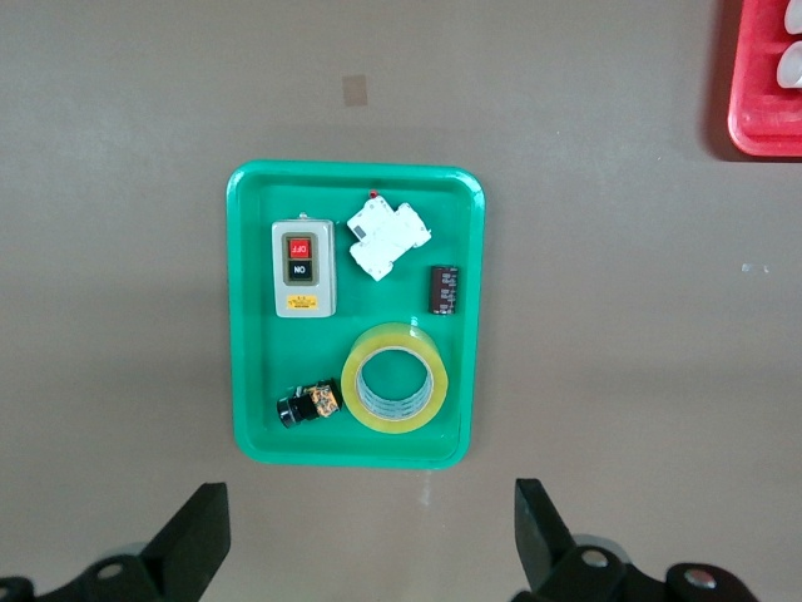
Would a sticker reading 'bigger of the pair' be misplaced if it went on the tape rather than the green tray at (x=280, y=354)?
yes
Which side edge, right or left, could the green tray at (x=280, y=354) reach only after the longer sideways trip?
right
